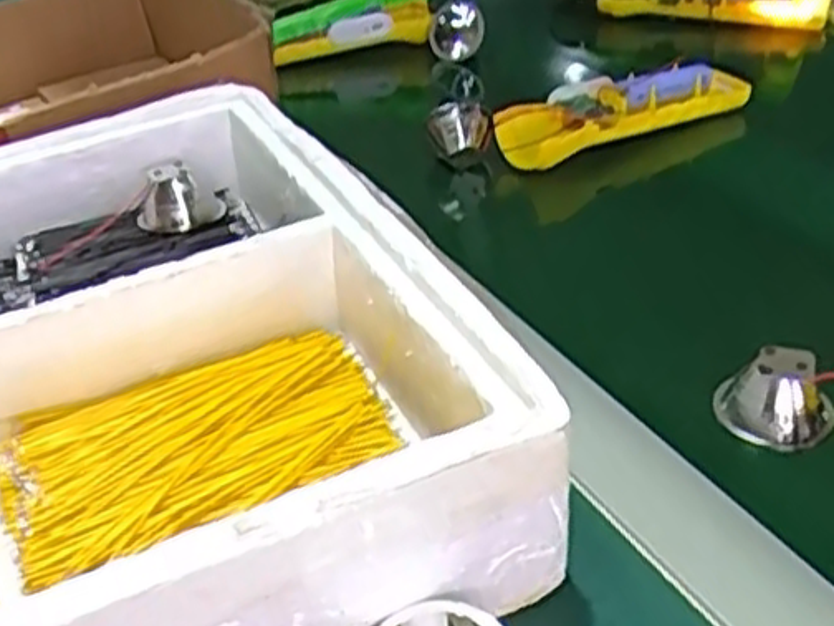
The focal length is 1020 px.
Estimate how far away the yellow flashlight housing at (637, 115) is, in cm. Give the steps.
Edges: (500, 152), (739, 77)
Physical size ~ 15.1 cm
Apparent size = sqrt((739 - 500)**2 + (152 - 77)**2) = 250 px
Distance = focal length * physical size / apparent size = 1020 * 15.1 / 250 = 61.6 cm
